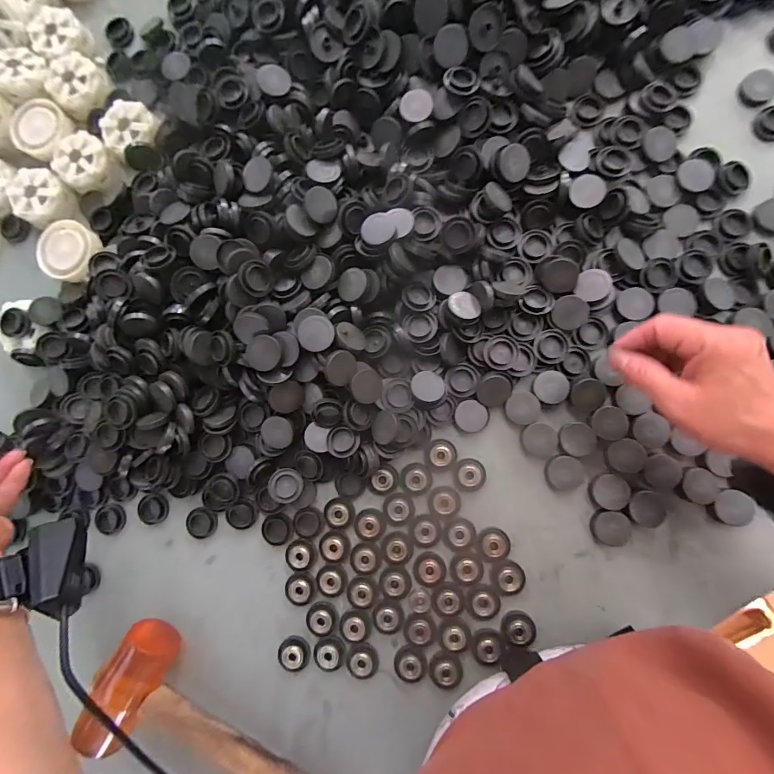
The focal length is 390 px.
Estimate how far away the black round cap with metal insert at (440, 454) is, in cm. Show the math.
Edges: (426, 454), (457, 454)
Real size ≈ 3.1 cm
Size in the image = 457 − 426 = 31 px
Depth = focal length × real size / size in the image = 390 × 3.1 / 31 = 39.0 cm
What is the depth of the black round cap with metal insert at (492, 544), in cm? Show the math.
Edges: (494, 527), (494, 561)
Real size ≈ 3.4 cm
Size in the image = 561 − 527 = 34 px
Depth = focal length × real size / size in the image = 390 × 3.4 / 34 = 39.0 cm
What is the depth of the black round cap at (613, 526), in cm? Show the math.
Edges: (589, 528), (632, 528)
Real size ≈ 4.1 cm
Size in the image = 632 − 589 = 43 px
Depth = focal length × real size / size in the image = 390 × 4.1 / 43 = 37.2 cm
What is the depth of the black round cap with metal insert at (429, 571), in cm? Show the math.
Edges: (429, 552), (429, 587)
Real size ≈ 3.5 cm
Size in the image = 587 − 552 = 35 px
Depth = focal length × real size / size in the image = 390 × 3.5 / 35 = 39.0 cm
